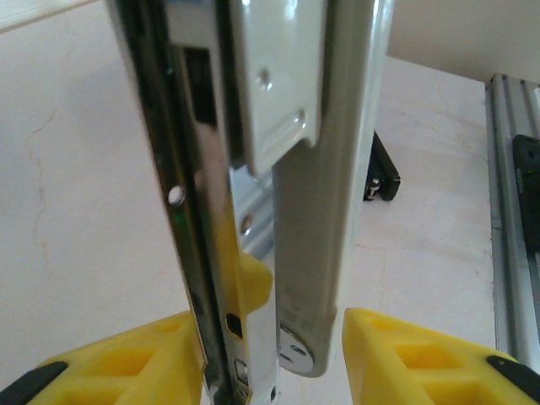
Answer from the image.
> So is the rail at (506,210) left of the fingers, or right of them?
right
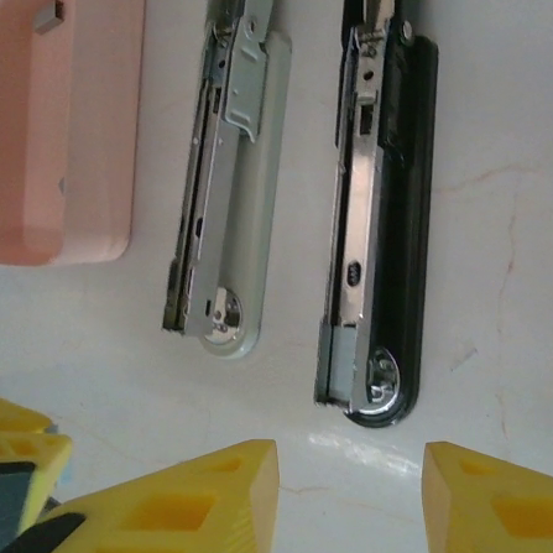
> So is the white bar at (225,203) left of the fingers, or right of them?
left
